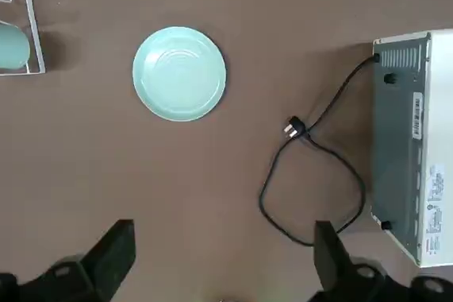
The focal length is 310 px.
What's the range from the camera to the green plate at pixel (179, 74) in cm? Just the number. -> 62.0
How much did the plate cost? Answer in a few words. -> Can't tell from the photo.
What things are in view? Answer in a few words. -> Plate, cup, white rack, boxy appliance, power cord, gripper fingers.
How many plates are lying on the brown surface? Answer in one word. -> One
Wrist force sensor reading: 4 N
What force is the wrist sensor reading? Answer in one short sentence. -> The wrist force sensor reads 4 N.
